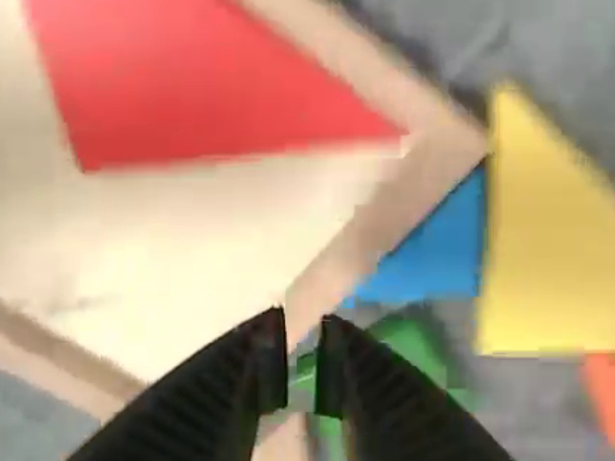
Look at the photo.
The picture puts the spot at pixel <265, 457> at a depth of 0.190 m.
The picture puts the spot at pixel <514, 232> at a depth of 0.149 m.
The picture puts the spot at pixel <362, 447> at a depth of 0.096 m.
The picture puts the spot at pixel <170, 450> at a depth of 0.092 m.
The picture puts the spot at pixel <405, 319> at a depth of 0.169 m.
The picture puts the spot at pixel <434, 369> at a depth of 0.170 m.
